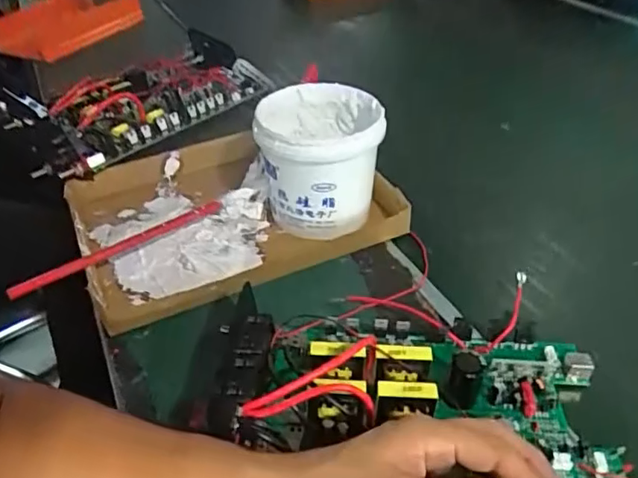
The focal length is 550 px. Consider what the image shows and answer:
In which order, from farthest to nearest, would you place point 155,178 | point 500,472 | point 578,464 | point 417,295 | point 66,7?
point 66,7
point 155,178
point 417,295
point 578,464
point 500,472

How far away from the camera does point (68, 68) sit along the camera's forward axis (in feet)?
4.415

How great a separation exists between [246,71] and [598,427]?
60.7 centimetres

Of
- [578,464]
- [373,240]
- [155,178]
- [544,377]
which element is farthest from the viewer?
[155,178]

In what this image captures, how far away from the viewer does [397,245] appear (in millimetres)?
567

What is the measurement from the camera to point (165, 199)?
62.3cm

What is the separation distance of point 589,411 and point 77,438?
14.57 inches

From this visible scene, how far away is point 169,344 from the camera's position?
0.481 meters

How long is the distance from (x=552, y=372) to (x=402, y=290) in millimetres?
140

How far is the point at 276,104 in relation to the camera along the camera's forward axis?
0.593m

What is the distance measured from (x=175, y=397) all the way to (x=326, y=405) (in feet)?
0.434

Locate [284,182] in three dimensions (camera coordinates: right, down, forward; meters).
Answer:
(-0.033, -0.055, 0.535)

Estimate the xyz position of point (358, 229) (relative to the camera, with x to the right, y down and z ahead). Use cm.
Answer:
(3.9, -0.9, 54.0)

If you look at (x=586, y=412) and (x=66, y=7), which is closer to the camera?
(x=586, y=412)

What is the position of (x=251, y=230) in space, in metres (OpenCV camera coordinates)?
(-0.071, -0.009, 0.582)

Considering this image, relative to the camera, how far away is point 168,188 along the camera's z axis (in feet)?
2.102

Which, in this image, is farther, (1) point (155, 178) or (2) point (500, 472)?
(1) point (155, 178)

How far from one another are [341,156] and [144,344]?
23.8 centimetres

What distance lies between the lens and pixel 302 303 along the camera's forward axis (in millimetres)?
501

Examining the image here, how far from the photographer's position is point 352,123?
0.582 meters

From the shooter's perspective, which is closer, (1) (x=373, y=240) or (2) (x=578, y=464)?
(2) (x=578, y=464)

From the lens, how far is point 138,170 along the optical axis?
0.657m

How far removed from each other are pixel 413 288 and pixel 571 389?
0.495 ft
